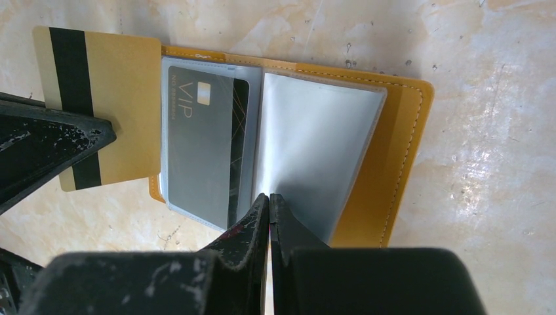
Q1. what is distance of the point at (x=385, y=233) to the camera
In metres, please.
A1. 0.140

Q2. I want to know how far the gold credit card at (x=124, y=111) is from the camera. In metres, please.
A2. 0.155

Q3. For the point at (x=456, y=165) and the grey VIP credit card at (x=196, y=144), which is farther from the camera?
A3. grey VIP credit card at (x=196, y=144)

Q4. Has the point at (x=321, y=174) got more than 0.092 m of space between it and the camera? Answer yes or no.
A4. Yes.

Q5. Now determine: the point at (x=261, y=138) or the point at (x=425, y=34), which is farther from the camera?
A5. point at (x=261, y=138)

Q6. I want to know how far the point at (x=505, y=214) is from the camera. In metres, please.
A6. 0.119

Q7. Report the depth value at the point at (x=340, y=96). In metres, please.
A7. 0.118

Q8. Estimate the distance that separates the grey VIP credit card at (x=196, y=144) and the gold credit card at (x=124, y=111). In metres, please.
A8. 0.044

